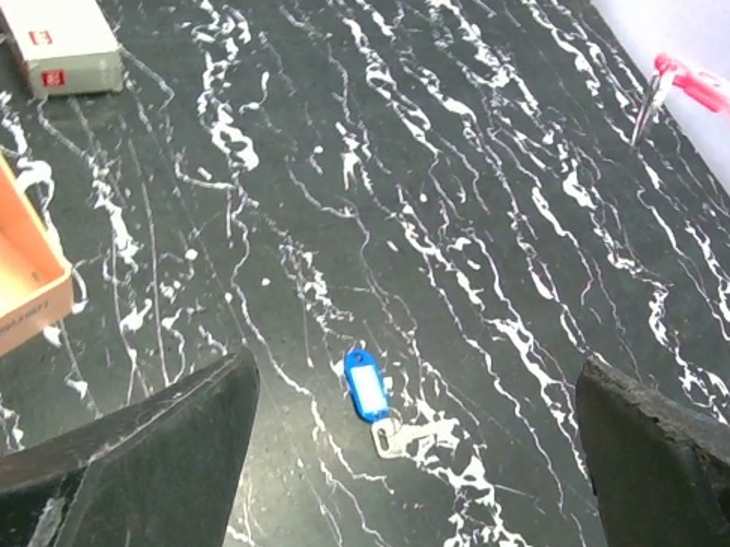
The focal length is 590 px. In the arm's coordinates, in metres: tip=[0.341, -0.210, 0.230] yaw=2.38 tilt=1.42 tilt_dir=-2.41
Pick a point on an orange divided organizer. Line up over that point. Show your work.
Orange divided organizer: pixel (12, 286)
Spot straight below the gripper: (242, 513)
Error right in the image: about -0.140 m
Error up in the image: about 0.104 m
Image right, in the arm's axes = (cos(yaw), sin(yaw)) = (cos(2.38), sin(2.38)) = (-0.724, 0.690)
Image up, in the arm's axes = (-sin(yaw), cos(yaw)) = (-0.690, -0.724)
Move = error right * image right + error up * image up = -0.140 * (-0.724, 0.690) + 0.104 * (-0.690, -0.724) = (0.030, -0.172) m
Goal = tip + move = (0.341, -0.210) + (0.030, -0.172) = (0.371, -0.382) m
Distance to move = sqrt(0.030^2 + (-0.172)^2) = 0.175 m
Already lined up (within 0.02 m)? 0.175 >= 0.02, so no
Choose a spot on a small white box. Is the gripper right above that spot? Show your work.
Small white box: pixel (62, 38)
Spot straight below the gripper: (242, 513)
Error right in the image: about -0.159 m
Error up in the image: about 0.261 m
Image right, in the arm's axes = (cos(yaw), sin(yaw)) = (cos(2.38), sin(2.38)) = (-0.724, 0.690)
Image up, in the arm's axes = (-sin(yaw), cos(yaw)) = (-0.690, -0.724)
Move = error right * image right + error up * image up = -0.159 * (-0.724, 0.690) + 0.261 * (-0.690, -0.724) = (-0.065, -0.299) m
Goal = tip + move = (0.341, -0.210) + (-0.065, -0.299) = (0.276, -0.509) m
Distance to move = sqrt((-0.065)^2 + (-0.299)^2) = 0.306 m
Lined up (within 0.02 m)? 0.306 >= 0.02, so no
